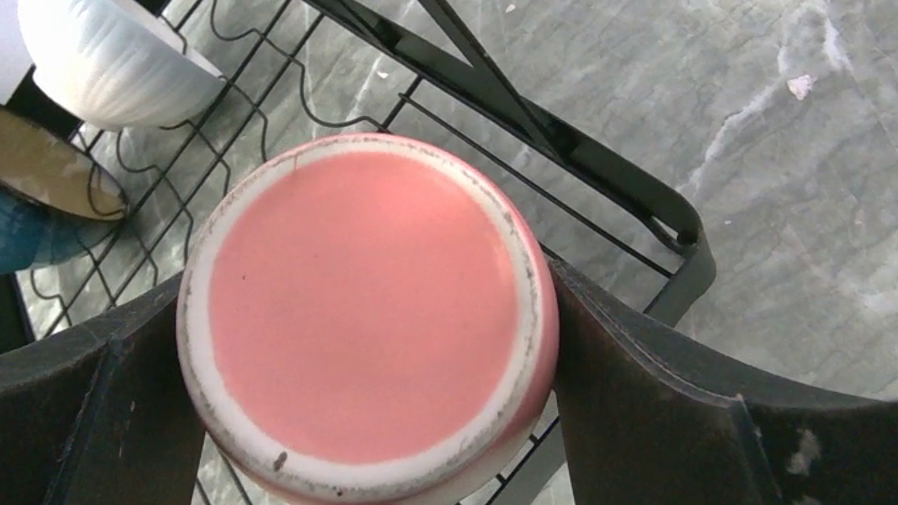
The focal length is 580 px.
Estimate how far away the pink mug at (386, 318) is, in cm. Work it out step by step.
Real span: about 6.6 cm
Edges: (199, 413), (537, 243)
Span in pixels = sqrt((537 - 199)^2 + (413 - 243)^2) = 378 px
Depth = focal length * real span / span in pixels = 580 * 6.6 / 378 = 10.1 cm
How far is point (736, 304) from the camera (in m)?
0.196
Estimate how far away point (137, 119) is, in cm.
33.3
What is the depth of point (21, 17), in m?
0.309
